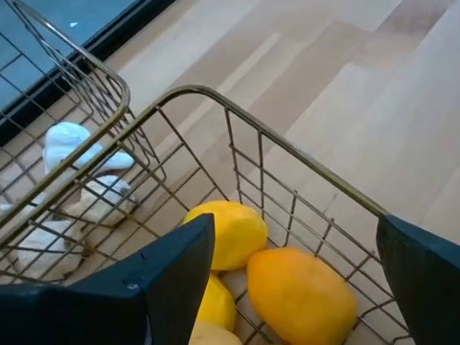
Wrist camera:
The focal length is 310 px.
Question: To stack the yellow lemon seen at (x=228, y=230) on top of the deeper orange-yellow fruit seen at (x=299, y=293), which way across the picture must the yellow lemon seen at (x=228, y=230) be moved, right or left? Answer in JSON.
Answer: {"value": "right"}

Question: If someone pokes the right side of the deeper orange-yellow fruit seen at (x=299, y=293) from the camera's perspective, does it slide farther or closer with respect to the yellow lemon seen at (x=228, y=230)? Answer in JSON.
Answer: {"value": "closer"}

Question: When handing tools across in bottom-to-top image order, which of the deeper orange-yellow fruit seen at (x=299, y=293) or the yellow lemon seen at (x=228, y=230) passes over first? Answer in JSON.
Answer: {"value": "the deeper orange-yellow fruit"}

